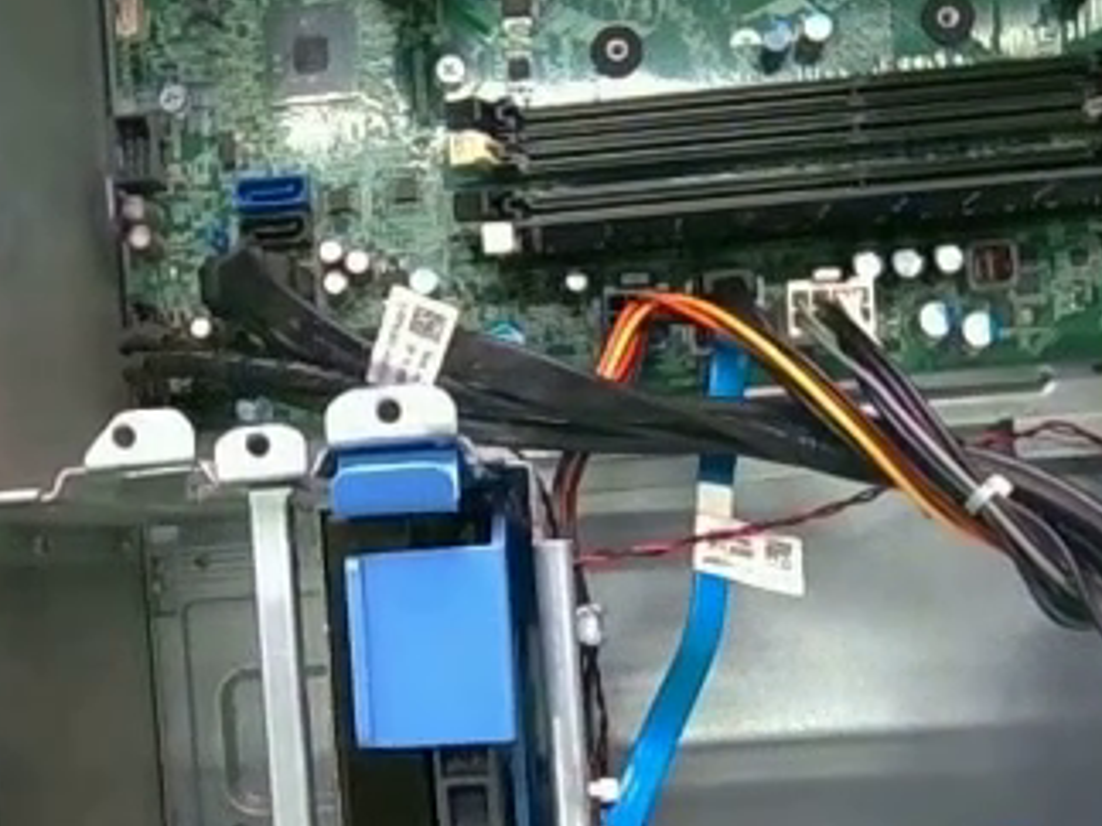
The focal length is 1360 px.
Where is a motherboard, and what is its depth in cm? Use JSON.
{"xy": [516, 35], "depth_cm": 31.5}
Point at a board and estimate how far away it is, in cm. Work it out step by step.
Position in the image: (274, 69)
Endpoints: (114, 63), (980, 63)
Size in the image = 980 - 114 = 866 px
Actual size ≈ 20.1 cm
Distance from the camera = focal length * actual size / size in the image = 1360 * 20.1 / 866 = 31.6 cm
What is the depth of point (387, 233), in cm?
31.8
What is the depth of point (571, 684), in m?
0.19
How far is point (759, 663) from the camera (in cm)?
33.2
